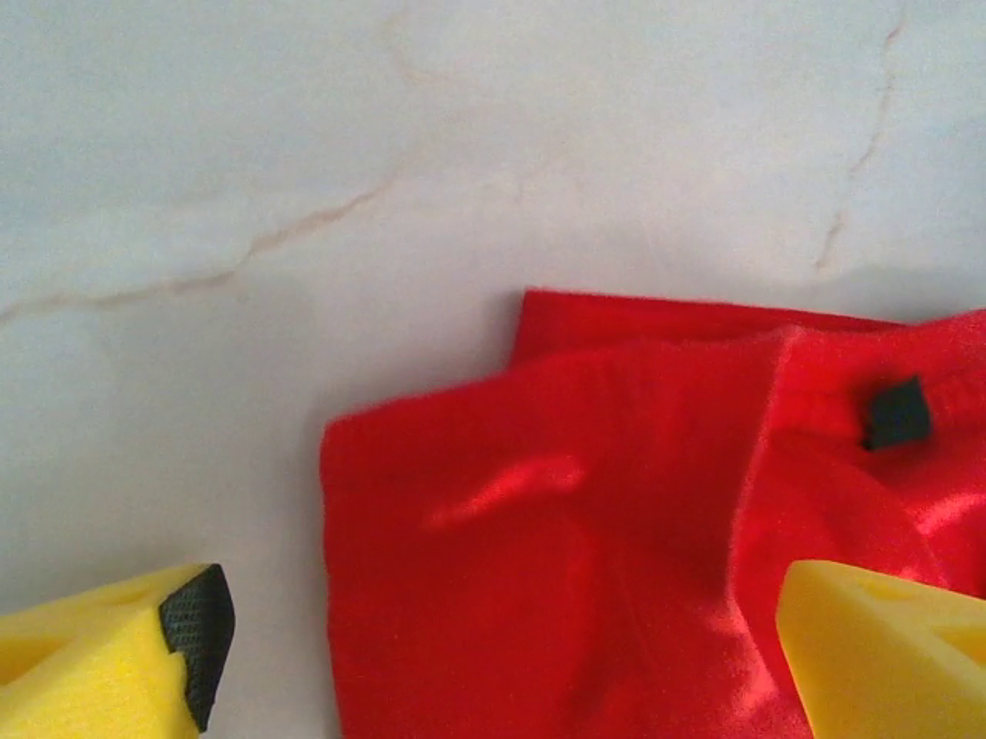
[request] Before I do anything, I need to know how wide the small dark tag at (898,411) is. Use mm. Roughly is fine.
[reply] 13
